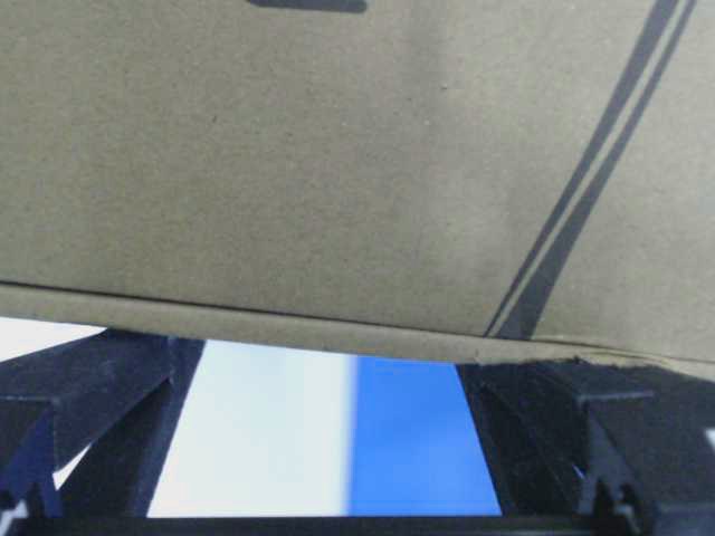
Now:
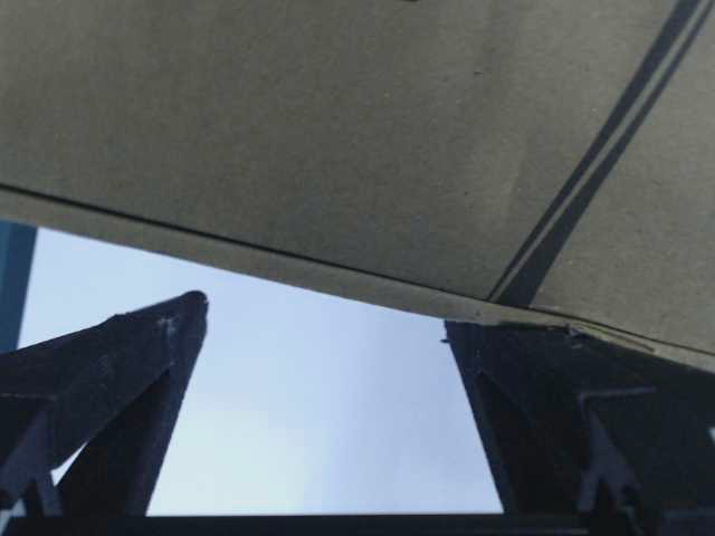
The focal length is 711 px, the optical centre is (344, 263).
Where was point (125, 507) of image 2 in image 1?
on the gripper
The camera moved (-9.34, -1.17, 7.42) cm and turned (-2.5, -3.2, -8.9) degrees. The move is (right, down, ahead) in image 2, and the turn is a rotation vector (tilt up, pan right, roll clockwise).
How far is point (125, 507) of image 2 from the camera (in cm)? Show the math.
In image 1: it moves with the camera, so can't triangulate
Estimated depth ≈ 11.2 cm
